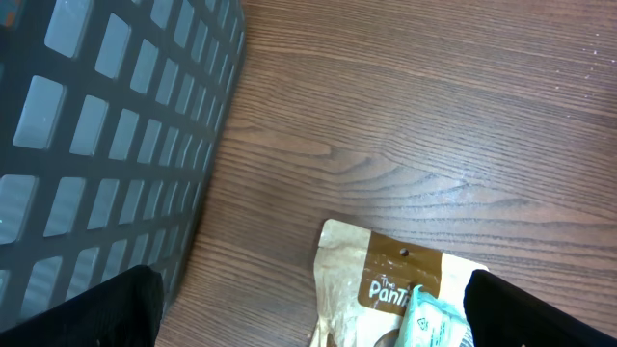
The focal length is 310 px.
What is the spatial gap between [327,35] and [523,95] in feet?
0.642

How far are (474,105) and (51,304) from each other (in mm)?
335

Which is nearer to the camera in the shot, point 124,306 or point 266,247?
point 124,306

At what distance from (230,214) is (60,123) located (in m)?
0.209

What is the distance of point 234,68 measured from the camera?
290mm

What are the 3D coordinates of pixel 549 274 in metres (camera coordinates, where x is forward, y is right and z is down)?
(0.276, 0.214, 0.089)

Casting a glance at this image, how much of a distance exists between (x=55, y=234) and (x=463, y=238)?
0.971 ft

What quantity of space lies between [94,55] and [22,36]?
0.029 metres

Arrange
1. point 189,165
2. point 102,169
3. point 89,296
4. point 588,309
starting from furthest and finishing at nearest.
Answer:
point 588,309, point 189,165, point 102,169, point 89,296

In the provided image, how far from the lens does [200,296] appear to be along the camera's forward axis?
0.317 metres

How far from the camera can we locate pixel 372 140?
0.304m

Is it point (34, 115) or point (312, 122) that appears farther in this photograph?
point (312, 122)

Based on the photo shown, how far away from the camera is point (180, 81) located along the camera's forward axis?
0.196 m

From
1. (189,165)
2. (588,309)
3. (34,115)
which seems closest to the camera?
(34,115)

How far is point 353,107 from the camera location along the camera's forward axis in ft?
1.011

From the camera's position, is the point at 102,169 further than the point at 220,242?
No

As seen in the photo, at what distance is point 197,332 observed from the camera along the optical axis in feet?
1.035

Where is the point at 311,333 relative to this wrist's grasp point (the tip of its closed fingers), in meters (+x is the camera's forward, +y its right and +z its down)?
(0.205, 0.003, 0.119)

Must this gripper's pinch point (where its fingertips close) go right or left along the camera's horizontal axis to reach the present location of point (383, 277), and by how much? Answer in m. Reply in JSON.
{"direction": "right", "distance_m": 0.064}

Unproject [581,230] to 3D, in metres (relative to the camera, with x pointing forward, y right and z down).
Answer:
(0.275, 0.242, 0.050)

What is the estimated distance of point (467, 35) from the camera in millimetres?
298

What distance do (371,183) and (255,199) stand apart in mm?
115

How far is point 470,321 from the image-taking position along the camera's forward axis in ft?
0.303

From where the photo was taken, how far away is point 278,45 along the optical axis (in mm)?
322

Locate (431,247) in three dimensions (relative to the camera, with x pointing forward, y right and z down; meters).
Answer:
(0.291, 0.113, 0.068)

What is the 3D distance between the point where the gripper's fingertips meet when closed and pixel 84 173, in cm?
11.2

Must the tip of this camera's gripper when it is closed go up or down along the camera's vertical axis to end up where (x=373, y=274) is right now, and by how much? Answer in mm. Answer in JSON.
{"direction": "down", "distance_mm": 52}
